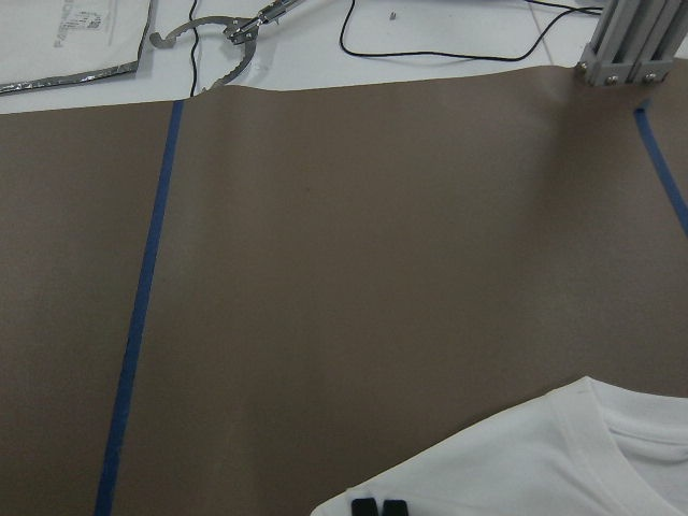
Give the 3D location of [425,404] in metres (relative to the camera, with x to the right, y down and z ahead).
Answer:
(0.050, 0.089, 0.309)

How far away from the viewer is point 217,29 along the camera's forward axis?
2.233ft

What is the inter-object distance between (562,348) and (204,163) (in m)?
0.309

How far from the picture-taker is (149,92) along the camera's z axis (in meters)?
0.629

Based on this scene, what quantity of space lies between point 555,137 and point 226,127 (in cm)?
27.9

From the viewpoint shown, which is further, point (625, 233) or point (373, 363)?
point (625, 233)

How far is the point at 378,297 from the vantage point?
348 mm

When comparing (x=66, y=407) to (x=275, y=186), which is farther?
(x=275, y=186)

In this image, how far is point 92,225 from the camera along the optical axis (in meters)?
0.398

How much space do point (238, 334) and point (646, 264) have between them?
287 mm

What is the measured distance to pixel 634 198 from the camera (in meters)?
0.375

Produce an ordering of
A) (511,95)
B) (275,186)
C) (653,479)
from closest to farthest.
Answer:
(653,479)
(275,186)
(511,95)

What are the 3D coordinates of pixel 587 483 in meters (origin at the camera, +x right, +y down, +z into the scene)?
(0.135, 0.124, 0.278)

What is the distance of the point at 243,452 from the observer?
30.2 centimetres

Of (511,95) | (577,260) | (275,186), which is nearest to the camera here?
(577,260)

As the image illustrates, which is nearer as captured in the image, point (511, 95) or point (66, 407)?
point (66, 407)

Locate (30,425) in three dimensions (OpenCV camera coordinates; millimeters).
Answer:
(-202, 106, 320)

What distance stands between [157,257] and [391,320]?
0.599 ft

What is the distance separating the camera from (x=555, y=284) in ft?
1.129

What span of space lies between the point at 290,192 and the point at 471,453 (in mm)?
231

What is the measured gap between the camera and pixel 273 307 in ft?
1.147

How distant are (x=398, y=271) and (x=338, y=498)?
0.153 meters

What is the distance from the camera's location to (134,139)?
44.2 centimetres
